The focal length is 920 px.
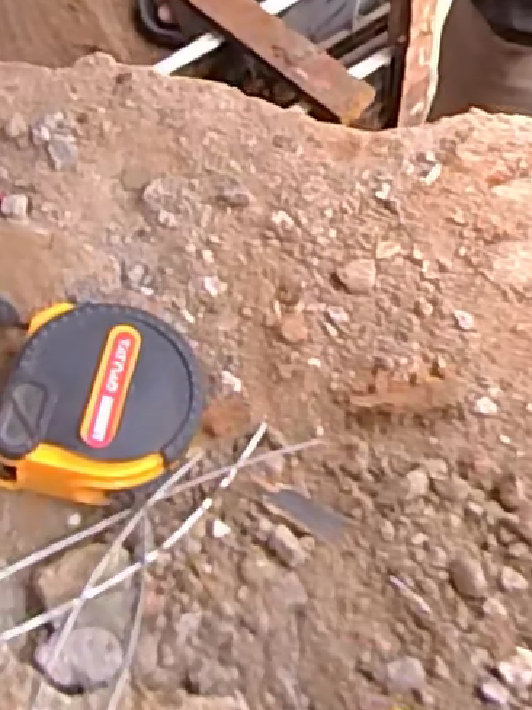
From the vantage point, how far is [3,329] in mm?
365

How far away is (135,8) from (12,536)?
976 millimetres

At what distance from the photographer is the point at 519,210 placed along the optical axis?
1.402ft

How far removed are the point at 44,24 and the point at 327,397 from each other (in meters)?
0.838

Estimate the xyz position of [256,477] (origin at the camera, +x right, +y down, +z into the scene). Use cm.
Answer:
(-0.4, 4.7, 35.4)

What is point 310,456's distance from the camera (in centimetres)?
36.2

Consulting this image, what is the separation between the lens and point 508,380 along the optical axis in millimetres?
380

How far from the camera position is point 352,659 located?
31.8 centimetres

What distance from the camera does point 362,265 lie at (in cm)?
41.0

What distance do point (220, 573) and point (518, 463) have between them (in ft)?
0.406

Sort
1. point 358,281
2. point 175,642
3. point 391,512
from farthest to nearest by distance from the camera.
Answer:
point 358,281
point 391,512
point 175,642

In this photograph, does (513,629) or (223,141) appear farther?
(223,141)

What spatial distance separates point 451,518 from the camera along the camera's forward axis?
34.6 centimetres

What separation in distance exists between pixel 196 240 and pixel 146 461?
0.446ft

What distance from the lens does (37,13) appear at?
3.467 ft

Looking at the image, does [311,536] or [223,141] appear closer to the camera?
[311,536]

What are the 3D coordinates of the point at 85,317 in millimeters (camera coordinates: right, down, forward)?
(-65, -13, 331)

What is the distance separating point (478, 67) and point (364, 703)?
468mm

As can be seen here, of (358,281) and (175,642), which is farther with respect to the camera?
(358,281)

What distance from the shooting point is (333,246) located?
41.7 cm

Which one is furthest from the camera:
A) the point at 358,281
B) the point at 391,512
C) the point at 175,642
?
the point at 358,281

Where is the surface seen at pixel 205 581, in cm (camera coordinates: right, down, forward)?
(-2.1, 7.9, 32.8)

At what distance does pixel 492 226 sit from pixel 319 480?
151 millimetres
